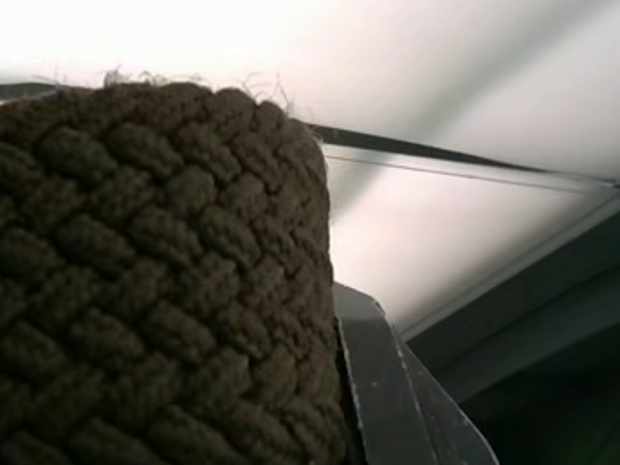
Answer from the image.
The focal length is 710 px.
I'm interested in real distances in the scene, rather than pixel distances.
How far apart, point to point, are the spot at (x=4, y=109) and the spot at (x=282, y=264)? Round it.
3 cm

What depth would a depth sensor at the camera report for the spot at (x=4, y=109)? Round it.
6 cm

Would the spot at (x=206, y=118) be more than 4 cm from the camera in this shot? (Y/N)
Y

What's the distance to the spot at (x=428, y=424) from the camera position? Round it.
7 cm

The spot at (x=11, y=170) is how far from the camera? Round it.
6 cm

How far does the camera sit from the spot at (x=264, y=127)? Round it.
7 cm

The spot at (x=294, y=262) is how far from the camera? Round it.
7 cm

